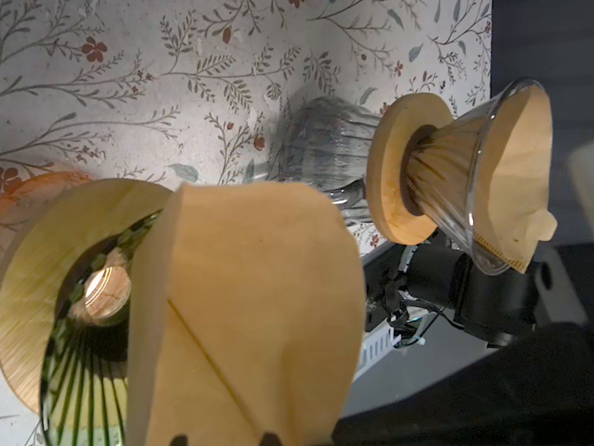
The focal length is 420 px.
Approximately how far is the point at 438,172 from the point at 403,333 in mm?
340

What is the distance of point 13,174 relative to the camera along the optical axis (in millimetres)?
208

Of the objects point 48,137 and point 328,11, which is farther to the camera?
point 328,11

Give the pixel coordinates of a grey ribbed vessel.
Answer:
[324, 145]

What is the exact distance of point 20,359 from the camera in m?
0.14

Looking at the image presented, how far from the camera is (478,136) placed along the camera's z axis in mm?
245

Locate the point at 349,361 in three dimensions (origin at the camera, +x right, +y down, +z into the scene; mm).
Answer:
(15, 41, 138)

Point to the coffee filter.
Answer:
[246, 300]

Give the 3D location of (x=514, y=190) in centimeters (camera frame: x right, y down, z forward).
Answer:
(12.2, -1.8, 27.0)

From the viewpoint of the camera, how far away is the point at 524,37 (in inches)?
26.37

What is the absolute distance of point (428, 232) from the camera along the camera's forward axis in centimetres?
33.1

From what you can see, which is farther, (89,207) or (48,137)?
(48,137)

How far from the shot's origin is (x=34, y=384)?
0.14 metres

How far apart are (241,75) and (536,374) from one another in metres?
0.26

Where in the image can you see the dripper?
(85, 415)

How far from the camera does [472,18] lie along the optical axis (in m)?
0.57

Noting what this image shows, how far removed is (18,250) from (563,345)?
165 mm

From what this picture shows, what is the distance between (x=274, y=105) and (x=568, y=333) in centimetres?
26.9

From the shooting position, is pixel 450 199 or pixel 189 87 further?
pixel 189 87

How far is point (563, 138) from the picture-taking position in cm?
68.3
